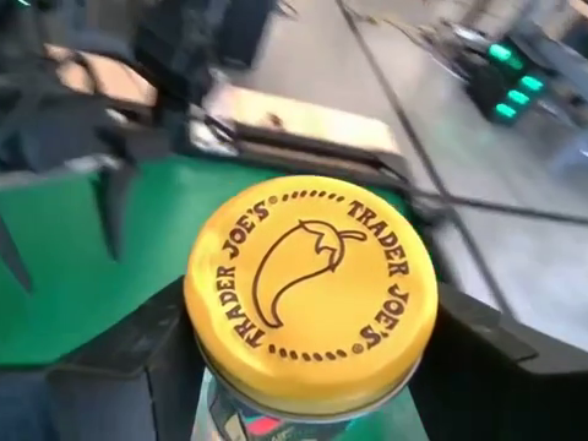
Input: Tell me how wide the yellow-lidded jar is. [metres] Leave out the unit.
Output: 0.047
